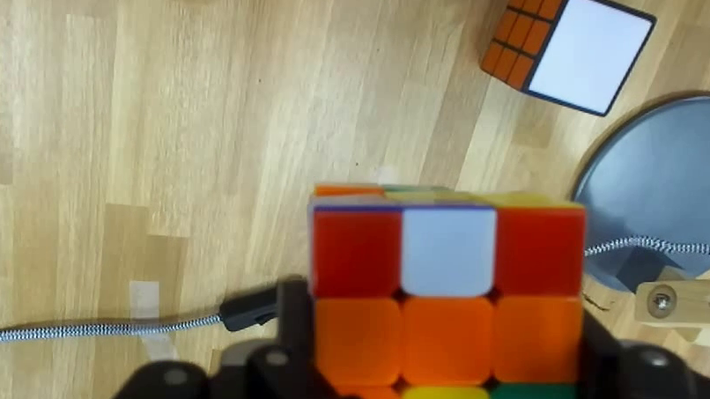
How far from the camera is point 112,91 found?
0.355 meters

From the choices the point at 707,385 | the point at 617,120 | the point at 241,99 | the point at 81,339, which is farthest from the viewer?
the point at 617,120

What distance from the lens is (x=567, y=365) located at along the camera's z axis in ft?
0.466

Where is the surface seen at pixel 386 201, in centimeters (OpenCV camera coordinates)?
(0.7, 0.0, 14.3)

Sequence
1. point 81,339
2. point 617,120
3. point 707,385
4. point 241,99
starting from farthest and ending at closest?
1. point 617,120
2. point 81,339
3. point 241,99
4. point 707,385

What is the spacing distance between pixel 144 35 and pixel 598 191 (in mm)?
310

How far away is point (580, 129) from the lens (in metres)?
0.437

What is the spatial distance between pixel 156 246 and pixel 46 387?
129 millimetres

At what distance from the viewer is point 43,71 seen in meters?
0.342

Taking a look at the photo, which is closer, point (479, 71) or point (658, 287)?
point (479, 71)

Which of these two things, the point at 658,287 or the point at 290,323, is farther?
the point at 658,287

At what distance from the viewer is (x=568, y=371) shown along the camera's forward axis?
14.2 cm

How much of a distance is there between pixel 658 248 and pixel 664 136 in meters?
0.084

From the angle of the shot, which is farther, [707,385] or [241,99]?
[241,99]

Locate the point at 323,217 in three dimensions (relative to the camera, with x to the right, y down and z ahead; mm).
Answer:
(-7, 4, 134)

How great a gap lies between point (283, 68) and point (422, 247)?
0.841 ft

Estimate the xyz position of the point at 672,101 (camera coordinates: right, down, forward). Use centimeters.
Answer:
(20.4, -6.2, 44.1)

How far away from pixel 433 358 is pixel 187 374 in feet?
0.174

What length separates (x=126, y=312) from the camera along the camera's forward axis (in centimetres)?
40.5

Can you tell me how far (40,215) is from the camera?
0.371 metres

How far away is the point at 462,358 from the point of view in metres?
0.138

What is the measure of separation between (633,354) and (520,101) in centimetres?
30.7

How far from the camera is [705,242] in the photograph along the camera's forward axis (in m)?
0.497
